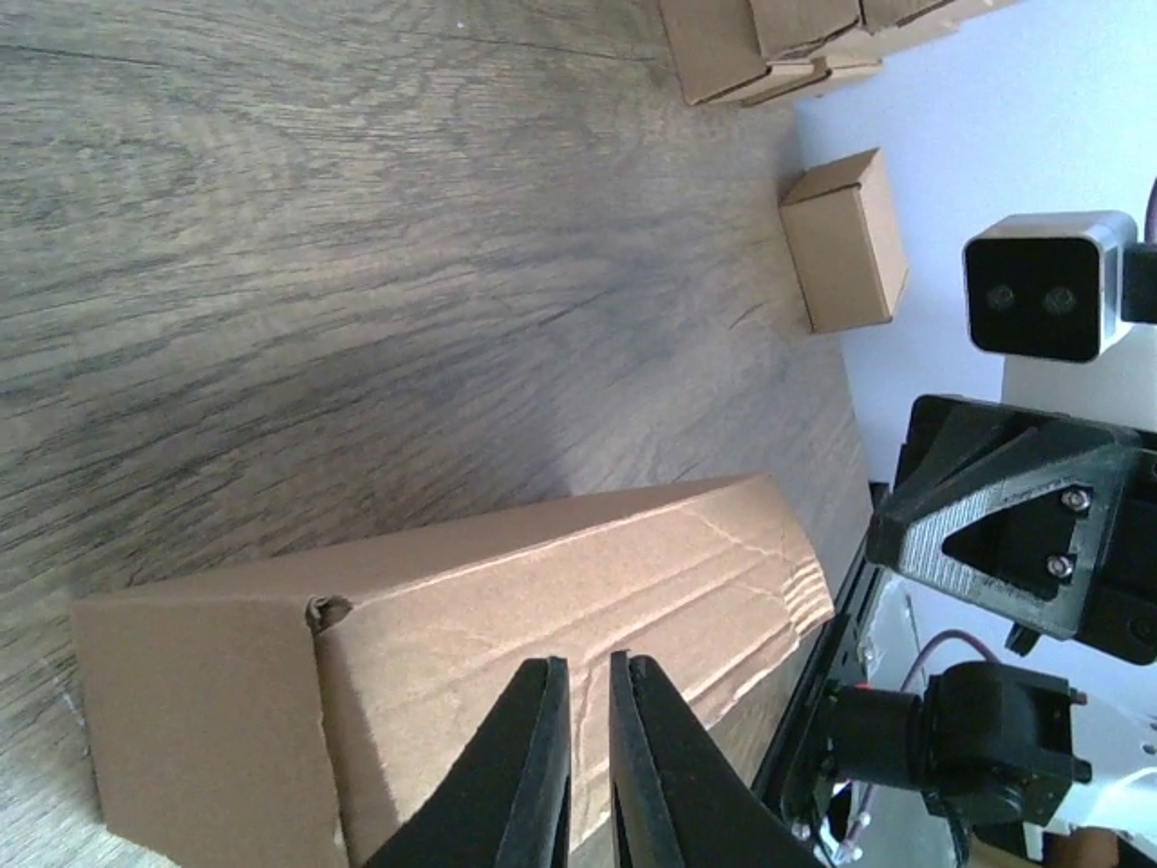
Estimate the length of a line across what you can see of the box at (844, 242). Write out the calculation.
Physical size: about 13.3 cm
Endpoints: (827, 165), (863, 324)
Size in pixels = sqrt((863 - 827)^2 + (324 - 165)^2) = 163 px
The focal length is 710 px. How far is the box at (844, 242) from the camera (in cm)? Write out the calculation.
Distance = focal length * physical size / size in pixels = 710 * 13.3 / 163 = 57.9 cm
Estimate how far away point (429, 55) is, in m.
0.255
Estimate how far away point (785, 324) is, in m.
0.535
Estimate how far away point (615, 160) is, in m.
0.356
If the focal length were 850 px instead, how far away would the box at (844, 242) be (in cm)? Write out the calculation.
Distance = focal length * physical size / size in pixels = 850 * 13.3 / 163 = 69.4 cm
